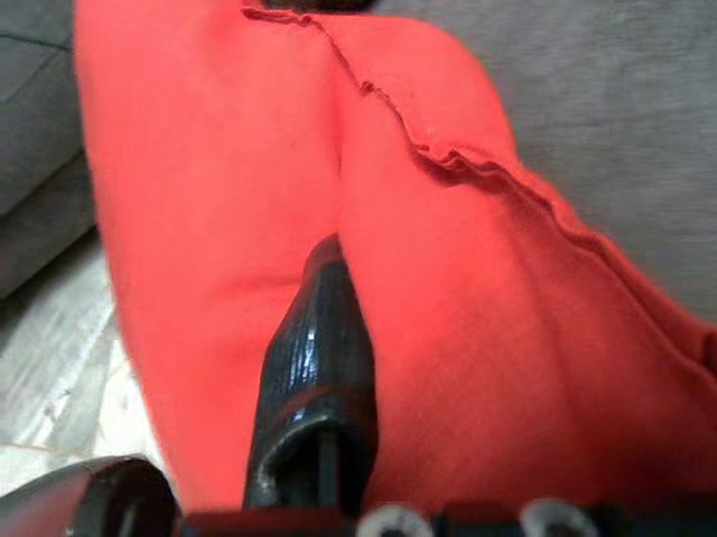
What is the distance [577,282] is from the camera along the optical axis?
6.4cm

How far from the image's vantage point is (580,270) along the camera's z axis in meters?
0.066

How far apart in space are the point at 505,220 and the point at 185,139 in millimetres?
90

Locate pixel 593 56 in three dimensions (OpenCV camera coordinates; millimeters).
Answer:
(63, -54, 120)

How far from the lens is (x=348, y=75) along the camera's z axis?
10.5 cm

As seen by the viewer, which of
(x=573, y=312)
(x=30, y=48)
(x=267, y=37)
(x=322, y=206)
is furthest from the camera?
(x=30, y=48)

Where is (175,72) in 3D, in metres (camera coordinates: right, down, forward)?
(-0.052, -0.054, 0.131)

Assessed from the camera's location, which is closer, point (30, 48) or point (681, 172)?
point (681, 172)

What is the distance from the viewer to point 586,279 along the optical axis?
6.5 centimetres

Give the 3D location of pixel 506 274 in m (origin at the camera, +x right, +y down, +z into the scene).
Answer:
(0.020, 0.002, 0.061)

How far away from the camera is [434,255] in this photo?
0.206 ft

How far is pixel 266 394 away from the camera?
6.1 cm

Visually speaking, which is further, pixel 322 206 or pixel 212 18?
pixel 212 18

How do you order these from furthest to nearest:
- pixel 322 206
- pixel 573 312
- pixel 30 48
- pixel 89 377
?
pixel 89 377
pixel 30 48
pixel 322 206
pixel 573 312

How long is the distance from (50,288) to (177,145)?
1049 millimetres

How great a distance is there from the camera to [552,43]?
0.423 feet

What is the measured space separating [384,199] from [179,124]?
76 millimetres

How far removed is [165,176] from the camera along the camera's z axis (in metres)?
0.122

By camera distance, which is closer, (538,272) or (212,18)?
(538,272)

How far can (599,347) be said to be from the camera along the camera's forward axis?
0.199 feet

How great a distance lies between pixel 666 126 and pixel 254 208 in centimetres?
9.7

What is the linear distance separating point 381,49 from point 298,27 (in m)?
0.030

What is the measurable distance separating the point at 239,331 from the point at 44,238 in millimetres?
986
